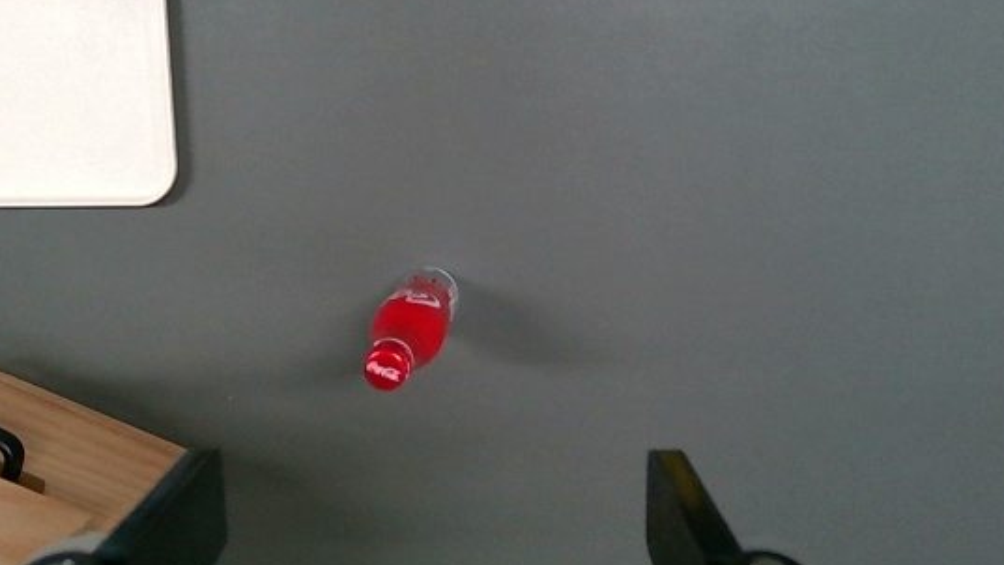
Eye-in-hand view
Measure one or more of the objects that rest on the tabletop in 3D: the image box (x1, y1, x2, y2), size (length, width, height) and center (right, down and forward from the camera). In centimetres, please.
red Coca-Cola bottle: [365, 268, 458, 391], [5.2, 4.1, 17.9], [-6.1, 2.3, 53.4] cm

